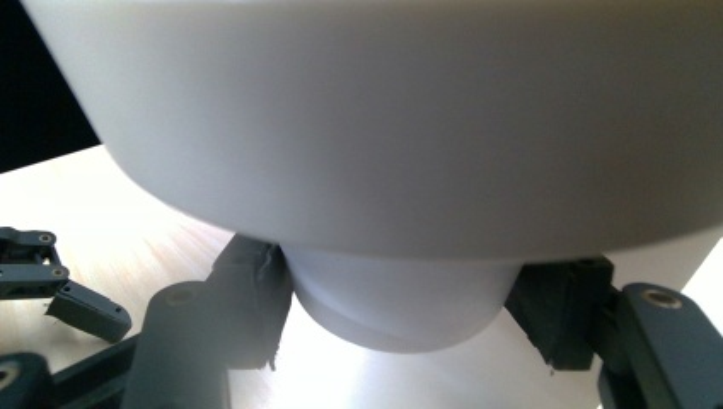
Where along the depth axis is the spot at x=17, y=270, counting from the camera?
7.6 inches from the camera.
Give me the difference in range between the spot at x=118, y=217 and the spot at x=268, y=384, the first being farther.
5.0 inches farther.
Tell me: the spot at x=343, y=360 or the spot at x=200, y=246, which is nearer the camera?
Pretty sure it's the spot at x=343, y=360.
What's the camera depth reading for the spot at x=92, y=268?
Its depth is about 10.6 inches.
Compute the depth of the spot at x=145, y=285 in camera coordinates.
Somewhere near 10.1 inches.
